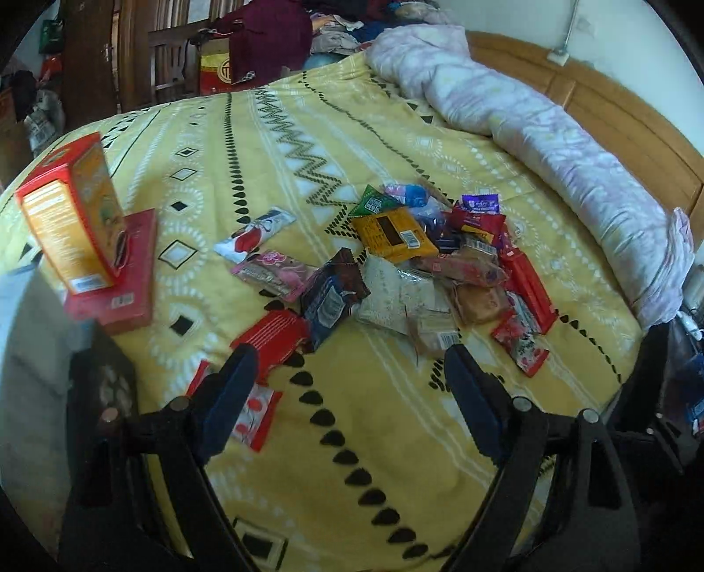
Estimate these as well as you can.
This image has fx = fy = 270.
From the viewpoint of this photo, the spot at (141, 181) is 0.338 metres away.
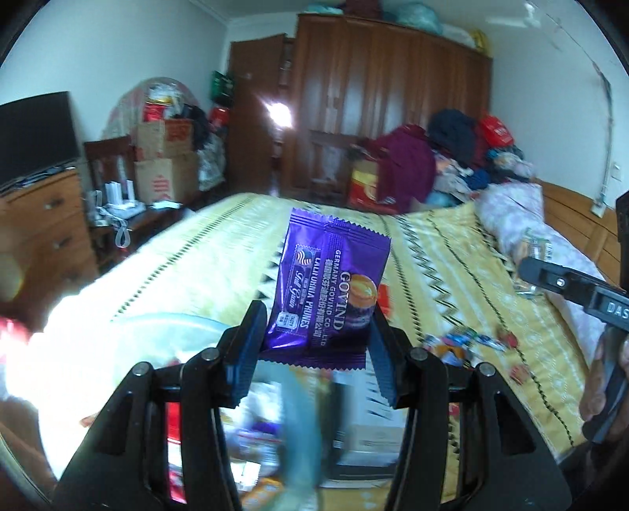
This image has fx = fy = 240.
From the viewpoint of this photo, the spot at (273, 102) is 2.054 metres away.
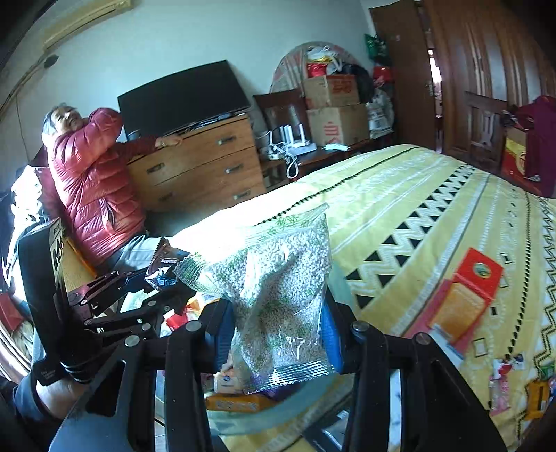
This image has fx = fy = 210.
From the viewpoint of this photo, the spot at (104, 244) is 0.633 metres away.
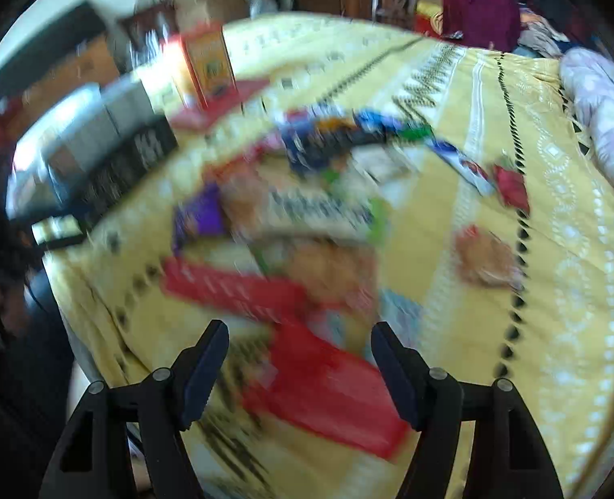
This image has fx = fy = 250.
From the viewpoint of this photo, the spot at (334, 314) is 0.161 metres away.
